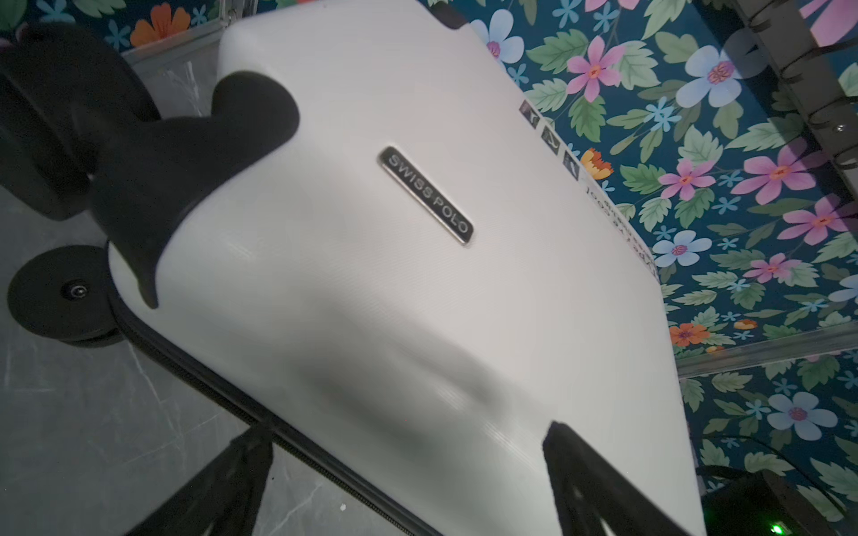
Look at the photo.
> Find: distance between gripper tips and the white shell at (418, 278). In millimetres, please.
55
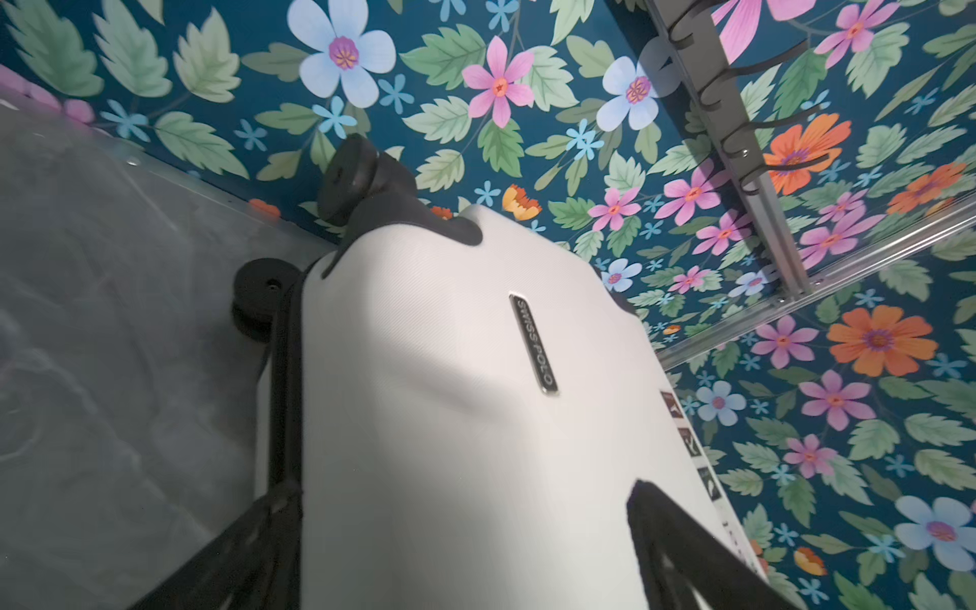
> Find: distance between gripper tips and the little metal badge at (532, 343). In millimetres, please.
114
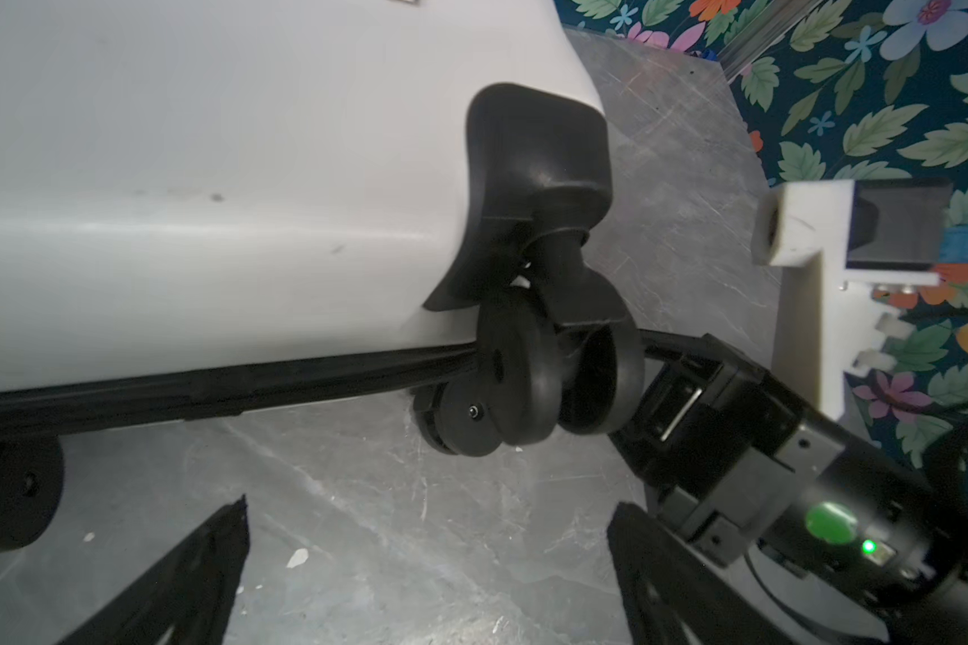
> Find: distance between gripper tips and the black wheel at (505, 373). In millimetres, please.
61
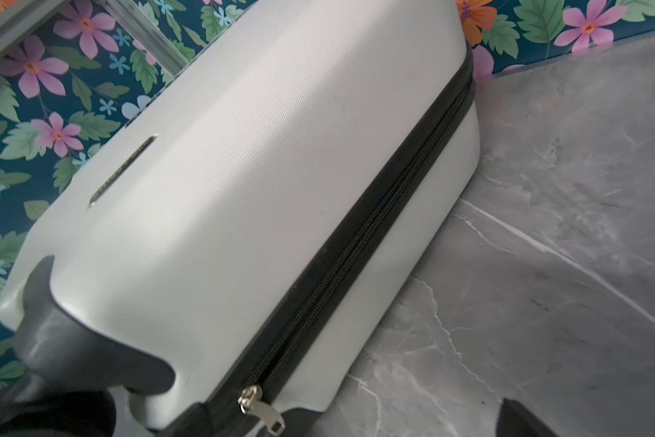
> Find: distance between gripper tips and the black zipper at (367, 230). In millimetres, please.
133
